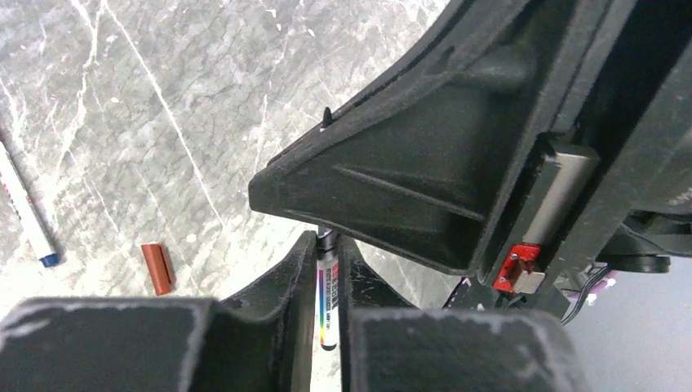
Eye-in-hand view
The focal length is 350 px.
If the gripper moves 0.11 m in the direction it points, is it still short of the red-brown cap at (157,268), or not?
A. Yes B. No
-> B
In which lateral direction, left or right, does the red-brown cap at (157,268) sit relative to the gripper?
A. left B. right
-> A
